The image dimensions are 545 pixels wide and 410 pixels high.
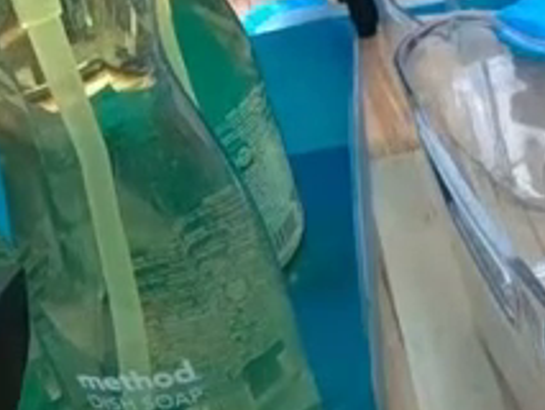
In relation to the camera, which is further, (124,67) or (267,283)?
(267,283)

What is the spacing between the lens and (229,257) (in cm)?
22.8

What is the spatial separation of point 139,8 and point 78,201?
0.049m

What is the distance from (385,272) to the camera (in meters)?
0.358

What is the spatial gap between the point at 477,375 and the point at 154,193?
14.9cm

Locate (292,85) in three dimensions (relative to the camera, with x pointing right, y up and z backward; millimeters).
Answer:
(10, 62, -433)

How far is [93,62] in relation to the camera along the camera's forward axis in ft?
0.613

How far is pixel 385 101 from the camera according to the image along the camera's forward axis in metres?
0.476

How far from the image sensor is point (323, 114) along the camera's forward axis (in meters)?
0.438

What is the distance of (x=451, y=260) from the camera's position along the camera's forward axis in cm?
35.0

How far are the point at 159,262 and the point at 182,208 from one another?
0.015 m

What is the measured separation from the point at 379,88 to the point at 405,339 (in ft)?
0.689

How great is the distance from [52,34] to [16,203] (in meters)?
0.055

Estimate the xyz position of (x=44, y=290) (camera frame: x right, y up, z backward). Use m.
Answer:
(-0.062, -0.023, -0.222)

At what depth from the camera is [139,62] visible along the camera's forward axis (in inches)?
7.81

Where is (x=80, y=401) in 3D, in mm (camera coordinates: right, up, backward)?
(-55, -56, -236)

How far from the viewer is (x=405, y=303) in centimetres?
33.7

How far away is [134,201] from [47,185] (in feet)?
0.071

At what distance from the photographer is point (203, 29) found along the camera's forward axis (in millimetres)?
306
